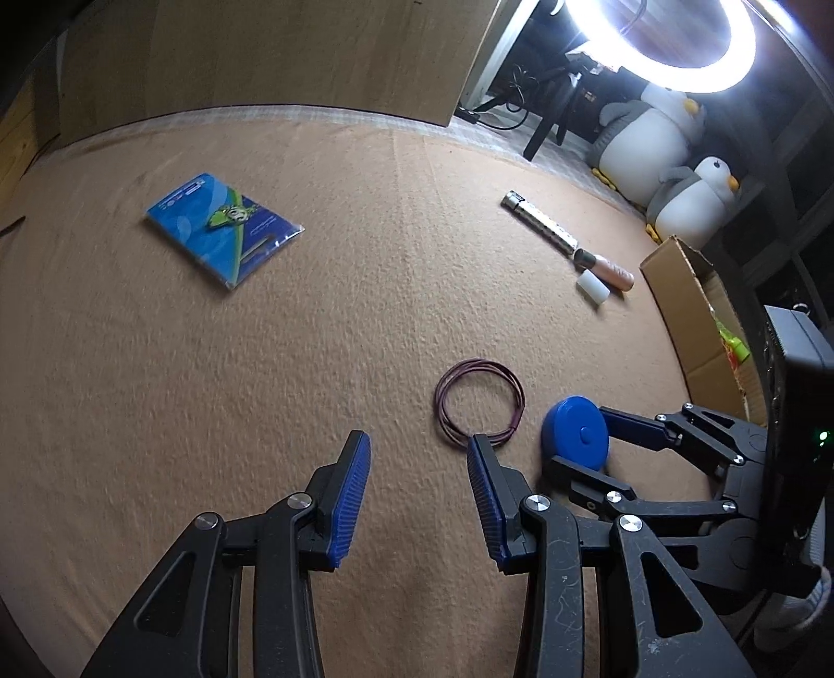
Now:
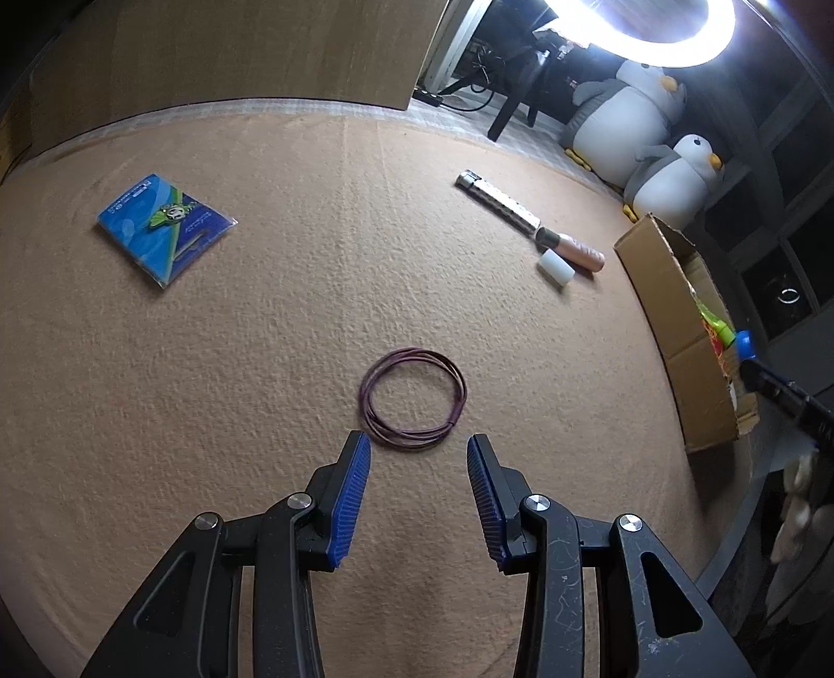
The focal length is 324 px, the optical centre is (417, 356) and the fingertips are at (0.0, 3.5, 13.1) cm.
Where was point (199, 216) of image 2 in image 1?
[263, 219]
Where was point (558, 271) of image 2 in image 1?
[595, 291]
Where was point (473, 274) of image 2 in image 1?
[523, 291]
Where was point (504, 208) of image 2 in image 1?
[546, 229]
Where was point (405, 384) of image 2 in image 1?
[473, 392]
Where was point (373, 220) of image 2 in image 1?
[433, 236]
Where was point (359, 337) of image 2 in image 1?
[431, 347]
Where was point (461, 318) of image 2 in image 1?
[516, 333]
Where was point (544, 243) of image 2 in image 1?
[582, 263]
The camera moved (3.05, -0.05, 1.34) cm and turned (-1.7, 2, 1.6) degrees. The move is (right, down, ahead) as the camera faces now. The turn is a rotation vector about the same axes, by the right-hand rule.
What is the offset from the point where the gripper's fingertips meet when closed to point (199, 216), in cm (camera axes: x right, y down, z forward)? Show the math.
In image 1: (263, 219)
Lens distortion: too large to triangulate
Depth by eye ≈ 15.2 cm
Right of the camera ≈ -13.5 cm
Down from the camera ≈ -8.6 cm
Offset = (right, down, depth) - fingertips = (-13.5, -8.6, 15.2) - (0.0, 3.5, 13.1) = (-13.5, -12.1, 2.1) cm
Is that point where the fingertips would close? no
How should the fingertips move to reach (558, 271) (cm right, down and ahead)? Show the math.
In image 1: (595, 291)
Lens distortion: too large to triangulate
Depth by eye ≈ 23.3 cm
Right of the camera ≈ 11.2 cm
Down from the camera ≈ -6.7 cm
Offset = (right, down, depth) - fingertips = (11.2, -6.7, 23.3) - (0.0, 3.5, 13.1) = (11.2, -10.2, 10.2) cm
Is that point where the fingertips would close? no
